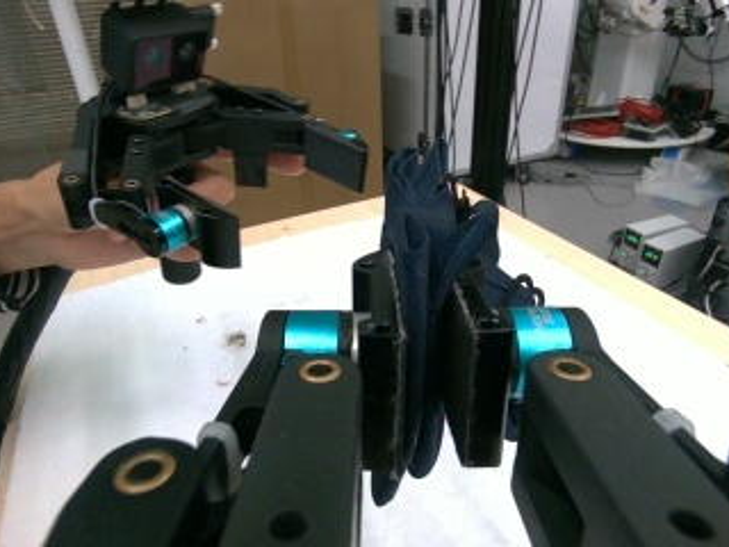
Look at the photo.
Q1. Report the depth value at the spot at (94, 381). Answer in a sentence.
A1. The spot at (94, 381) sits 40.3 cm from the camera.

Q2. Which of the spot at (251, 324) and the spot at (445, 263) is at the greater distance from the camera? Answer in a sentence.
A2. Comparing the spot at (445, 263) and the spot at (251, 324), the more distant object is the spot at (251, 324).

Q3. Assess if the spot at (452, 358) is at a larger distance from the camera than the spot at (21, 215).
A3. no

